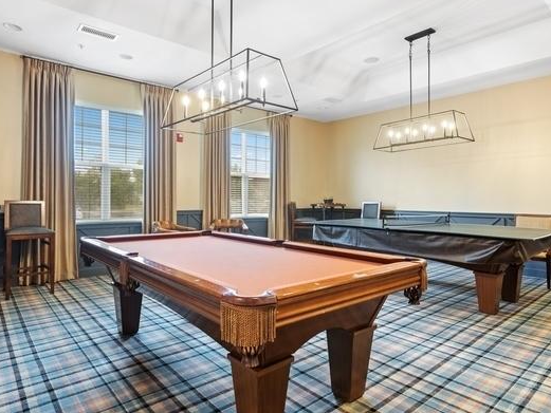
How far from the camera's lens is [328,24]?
3.91m

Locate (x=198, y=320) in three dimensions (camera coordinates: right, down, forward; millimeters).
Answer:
(-378, 555, 1718)

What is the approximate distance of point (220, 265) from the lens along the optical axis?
209cm

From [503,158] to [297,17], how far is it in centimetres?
396

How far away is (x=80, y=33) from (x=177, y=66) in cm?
122

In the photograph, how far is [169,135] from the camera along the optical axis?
546 centimetres

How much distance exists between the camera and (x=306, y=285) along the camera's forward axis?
1.41 metres

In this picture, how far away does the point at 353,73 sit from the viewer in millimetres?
5939

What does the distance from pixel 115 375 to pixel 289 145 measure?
5675 millimetres

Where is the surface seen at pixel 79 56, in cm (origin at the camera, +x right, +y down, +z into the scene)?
(-245, -188, 431)

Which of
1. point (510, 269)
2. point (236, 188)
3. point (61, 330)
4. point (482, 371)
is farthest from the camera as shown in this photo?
point (236, 188)

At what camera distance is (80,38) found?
383 cm

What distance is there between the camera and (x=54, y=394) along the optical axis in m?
2.01

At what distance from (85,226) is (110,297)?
1439mm

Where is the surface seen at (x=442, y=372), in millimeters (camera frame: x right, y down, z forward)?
(1099, 1094, 2383)

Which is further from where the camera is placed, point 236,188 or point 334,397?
point 236,188

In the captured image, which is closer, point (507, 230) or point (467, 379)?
point (467, 379)

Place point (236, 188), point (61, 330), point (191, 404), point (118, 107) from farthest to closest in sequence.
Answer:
1. point (236, 188)
2. point (118, 107)
3. point (61, 330)
4. point (191, 404)

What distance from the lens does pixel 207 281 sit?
144 centimetres

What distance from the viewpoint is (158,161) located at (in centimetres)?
530

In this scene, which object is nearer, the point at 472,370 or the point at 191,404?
the point at 191,404

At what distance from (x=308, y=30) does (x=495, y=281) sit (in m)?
3.30

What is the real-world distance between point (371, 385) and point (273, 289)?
132cm
